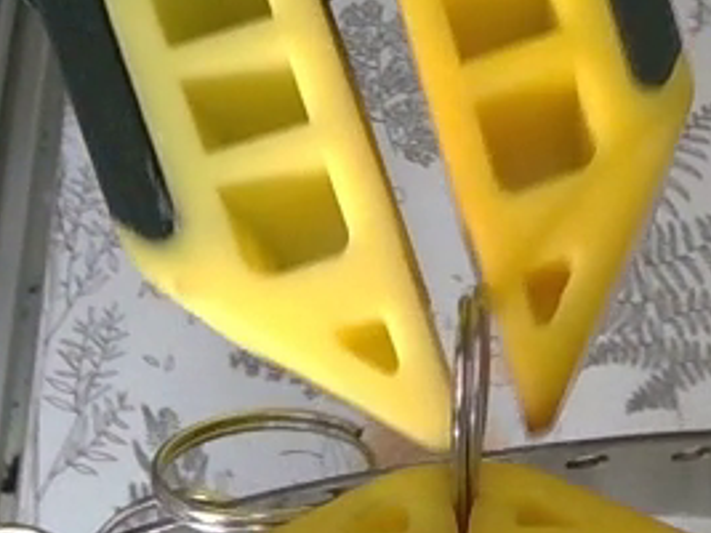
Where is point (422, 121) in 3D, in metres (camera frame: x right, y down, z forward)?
(0.023, -0.051, 0.361)

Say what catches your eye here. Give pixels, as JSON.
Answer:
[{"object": "small wire ring", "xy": [464, 377]}]

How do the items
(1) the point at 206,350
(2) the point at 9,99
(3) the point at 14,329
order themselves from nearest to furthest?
(1) the point at 206,350 → (3) the point at 14,329 → (2) the point at 9,99

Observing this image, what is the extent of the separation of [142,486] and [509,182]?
0.754 ft

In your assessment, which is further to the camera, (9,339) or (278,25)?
(9,339)

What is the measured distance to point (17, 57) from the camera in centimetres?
39.4

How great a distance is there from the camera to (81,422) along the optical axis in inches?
12.63

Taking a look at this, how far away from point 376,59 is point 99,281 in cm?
12.3

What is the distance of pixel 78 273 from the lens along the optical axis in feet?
1.125

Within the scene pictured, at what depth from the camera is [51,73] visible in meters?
0.394

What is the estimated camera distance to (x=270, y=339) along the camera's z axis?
10.5 centimetres

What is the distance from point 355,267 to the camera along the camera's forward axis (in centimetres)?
10.4

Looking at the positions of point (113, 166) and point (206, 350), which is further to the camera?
point (206, 350)

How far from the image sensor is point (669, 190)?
1.121ft

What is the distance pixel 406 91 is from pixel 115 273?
0.380ft

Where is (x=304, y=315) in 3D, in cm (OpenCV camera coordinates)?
(-0.5, 0.5, 10.4)

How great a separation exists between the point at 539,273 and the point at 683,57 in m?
0.026

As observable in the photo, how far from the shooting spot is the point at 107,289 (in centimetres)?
34.0
